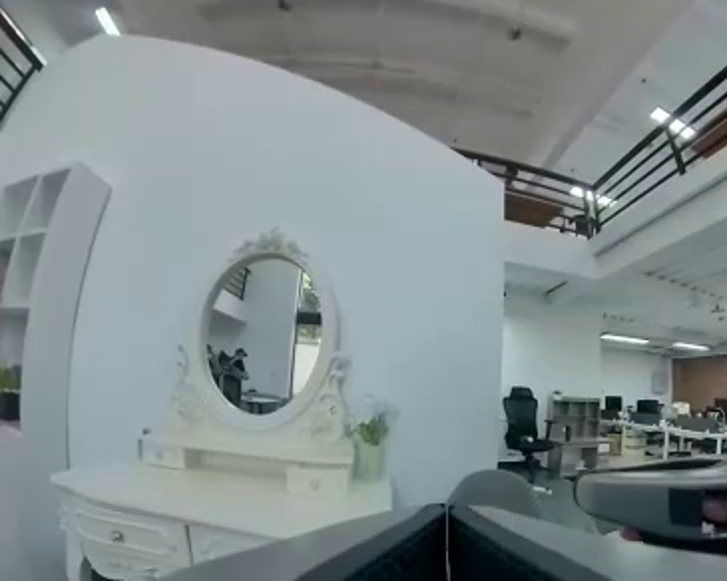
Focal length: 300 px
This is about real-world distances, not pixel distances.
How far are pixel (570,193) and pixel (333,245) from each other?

3.62 m

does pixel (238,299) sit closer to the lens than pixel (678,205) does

yes

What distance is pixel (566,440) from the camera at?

3.28 m

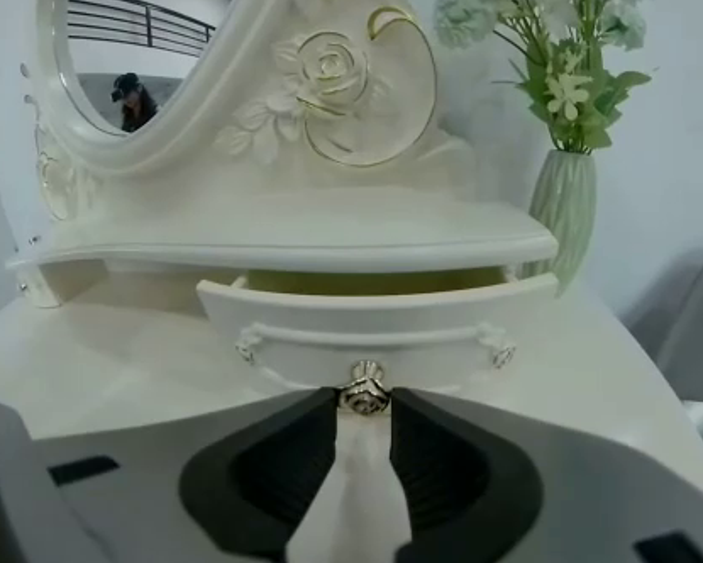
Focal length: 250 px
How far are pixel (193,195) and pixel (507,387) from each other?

0.34 m

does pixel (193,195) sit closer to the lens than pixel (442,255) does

no

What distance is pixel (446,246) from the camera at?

0.11 m

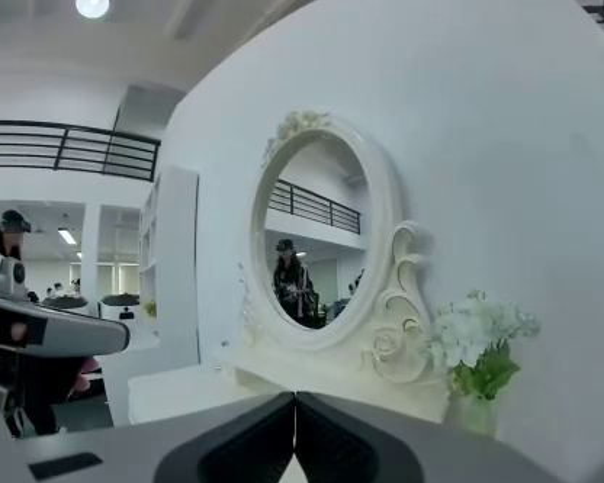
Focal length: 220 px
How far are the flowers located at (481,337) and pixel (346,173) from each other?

0.47 m

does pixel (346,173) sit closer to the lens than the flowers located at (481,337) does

no

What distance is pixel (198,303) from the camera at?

1.18 m

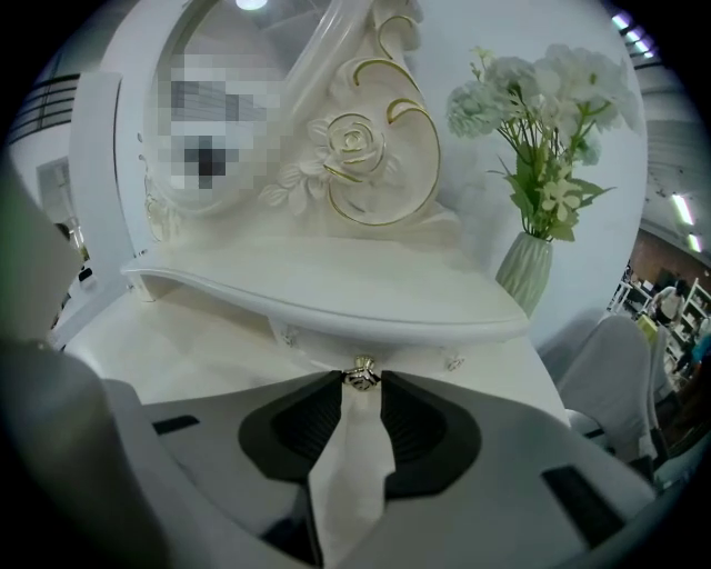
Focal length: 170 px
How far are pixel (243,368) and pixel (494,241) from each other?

0.34 m

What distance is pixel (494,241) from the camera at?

0.19 m

